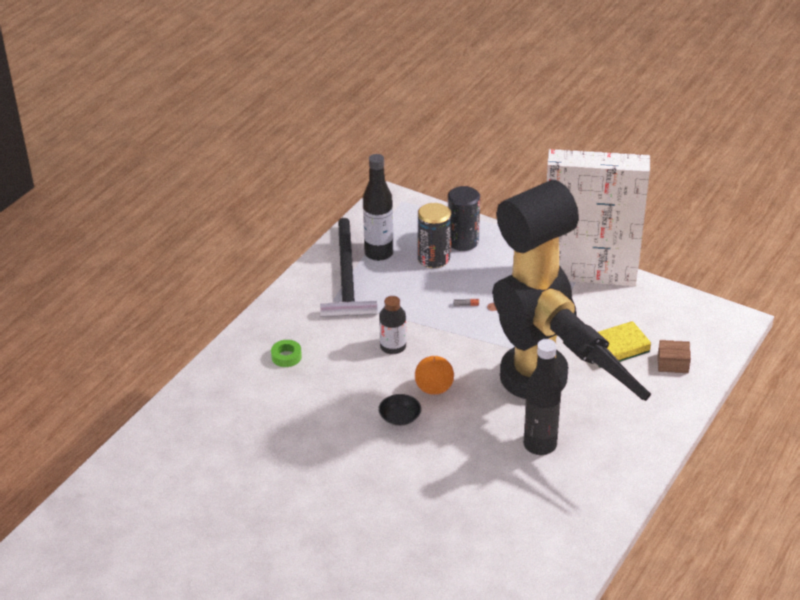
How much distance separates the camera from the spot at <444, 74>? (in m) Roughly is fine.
4.9

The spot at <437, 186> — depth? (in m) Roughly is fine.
4.4

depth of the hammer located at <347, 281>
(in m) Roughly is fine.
2.9

